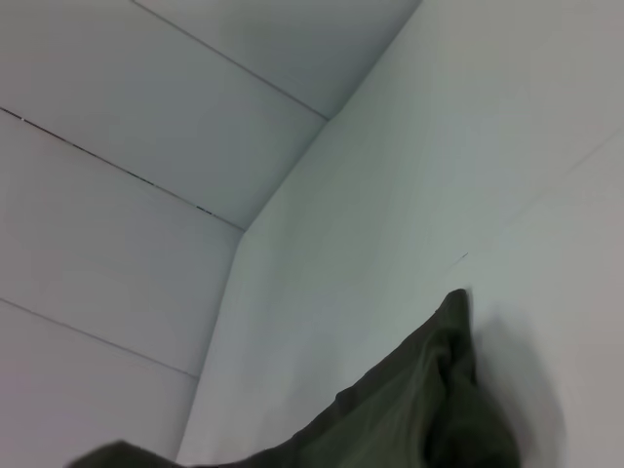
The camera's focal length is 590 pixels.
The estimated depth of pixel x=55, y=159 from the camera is 1.18 metres.
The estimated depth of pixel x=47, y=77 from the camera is 1.12 metres.
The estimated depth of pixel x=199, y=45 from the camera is 1.06 metres.
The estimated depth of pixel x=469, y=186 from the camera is 0.53 metres.
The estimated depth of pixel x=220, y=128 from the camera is 1.17 metres.
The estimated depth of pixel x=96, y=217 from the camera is 1.17 metres.
